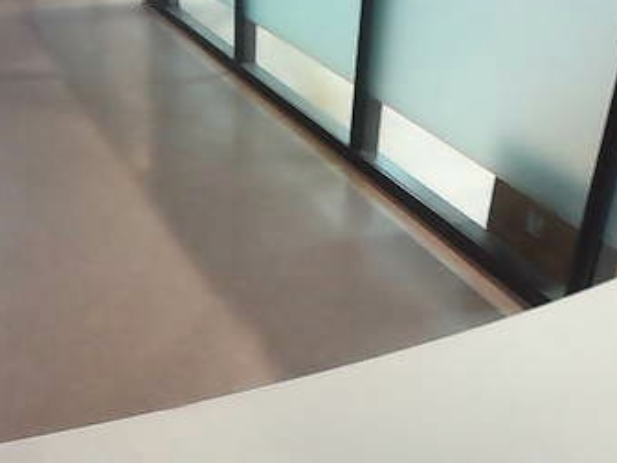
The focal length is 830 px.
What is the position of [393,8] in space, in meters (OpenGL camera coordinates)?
(0.212, 0.552, -2.070)

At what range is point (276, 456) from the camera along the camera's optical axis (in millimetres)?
439

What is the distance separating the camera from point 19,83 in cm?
281.8

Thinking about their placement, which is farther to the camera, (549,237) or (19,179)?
(19,179)

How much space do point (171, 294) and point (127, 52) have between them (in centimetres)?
171.0

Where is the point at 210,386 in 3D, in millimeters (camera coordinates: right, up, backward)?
(-178, -283, -1516)

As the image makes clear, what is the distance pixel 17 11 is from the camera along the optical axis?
11.434 ft

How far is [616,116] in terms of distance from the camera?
5.040ft

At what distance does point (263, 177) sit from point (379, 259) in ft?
1.713

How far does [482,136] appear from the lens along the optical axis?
189.6 cm

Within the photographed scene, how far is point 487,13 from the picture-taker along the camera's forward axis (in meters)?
1.788

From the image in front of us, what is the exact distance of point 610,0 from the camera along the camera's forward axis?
4.926ft

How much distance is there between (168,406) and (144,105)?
1519 mm

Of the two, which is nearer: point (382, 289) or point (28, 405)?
point (28, 405)

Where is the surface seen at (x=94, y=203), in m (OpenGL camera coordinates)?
(-0.539, 0.071, -2.125)

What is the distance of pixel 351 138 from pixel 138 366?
107.9 cm

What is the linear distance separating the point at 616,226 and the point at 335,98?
3.585ft

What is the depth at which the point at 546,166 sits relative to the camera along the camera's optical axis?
1.738 metres

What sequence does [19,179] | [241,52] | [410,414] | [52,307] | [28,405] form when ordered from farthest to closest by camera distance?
[241,52] → [19,179] → [52,307] → [28,405] → [410,414]

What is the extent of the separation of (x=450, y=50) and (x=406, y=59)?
174 mm

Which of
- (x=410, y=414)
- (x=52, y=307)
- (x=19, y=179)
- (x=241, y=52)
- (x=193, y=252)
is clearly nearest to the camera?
(x=410, y=414)

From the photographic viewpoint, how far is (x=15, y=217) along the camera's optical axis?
6.626 feet

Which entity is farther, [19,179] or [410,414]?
[19,179]
